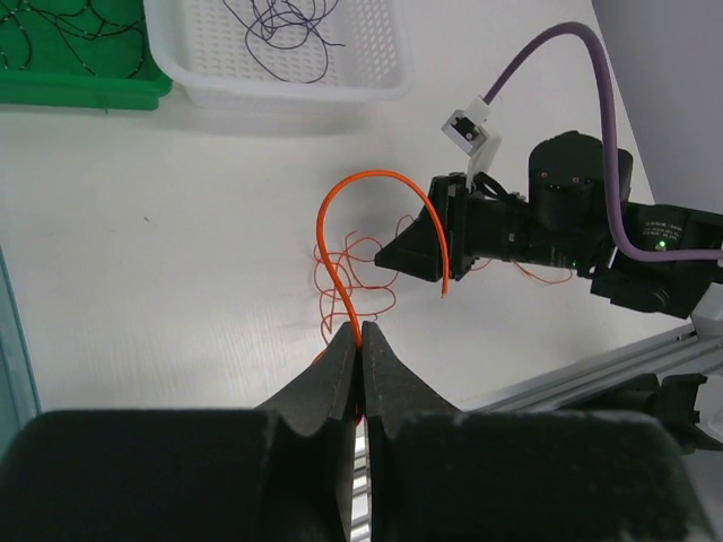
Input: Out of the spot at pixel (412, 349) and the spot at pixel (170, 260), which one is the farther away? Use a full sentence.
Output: Ranking the spot at pixel (412, 349) and the spot at pixel (170, 260) by depth, the farther comes out as the spot at pixel (412, 349).
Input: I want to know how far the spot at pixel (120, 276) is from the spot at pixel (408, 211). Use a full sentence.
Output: The distance from the spot at pixel (120, 276) to the spot at pixel (408, 211) is 34 centimetres.
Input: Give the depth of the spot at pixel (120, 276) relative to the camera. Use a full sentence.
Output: The picture puts the spot at pixel (120, 276) at a depth of 44 centimetres.
